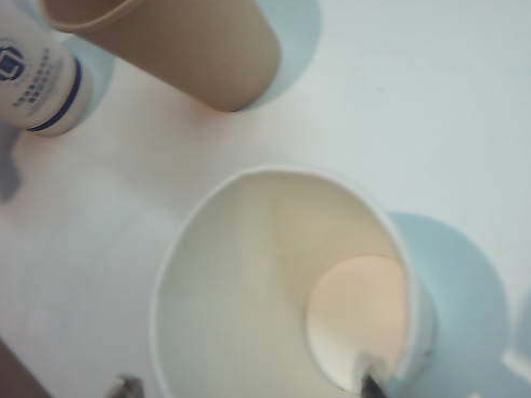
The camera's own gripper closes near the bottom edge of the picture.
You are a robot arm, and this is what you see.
Q1. you're the gripper. is the white cup @ x=13, y=75 less than 500 millimetres from your fingertips? Write 1 for yes and 0 for no.
A1. 1

